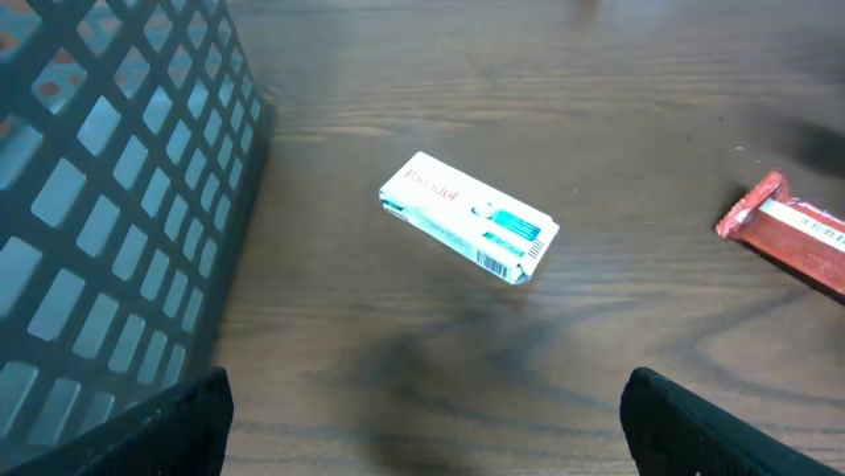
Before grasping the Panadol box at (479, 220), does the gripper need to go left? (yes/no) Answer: No
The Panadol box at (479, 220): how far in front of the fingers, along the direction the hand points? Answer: ~21.0 cm
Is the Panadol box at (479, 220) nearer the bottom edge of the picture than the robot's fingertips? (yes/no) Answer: No
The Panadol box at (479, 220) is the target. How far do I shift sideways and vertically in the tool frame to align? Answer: 3.7 cm to the right; 5.1 cm down
